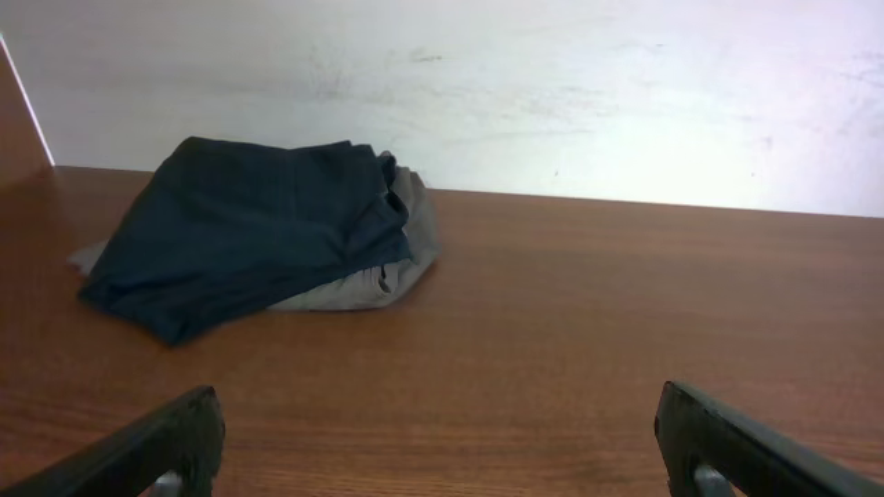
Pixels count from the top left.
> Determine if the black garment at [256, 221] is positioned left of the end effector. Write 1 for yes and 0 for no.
1
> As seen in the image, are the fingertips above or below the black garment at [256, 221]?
below
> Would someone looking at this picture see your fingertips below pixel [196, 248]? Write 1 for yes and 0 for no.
1
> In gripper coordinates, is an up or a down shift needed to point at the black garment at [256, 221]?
down
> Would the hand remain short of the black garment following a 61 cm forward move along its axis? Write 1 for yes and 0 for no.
0
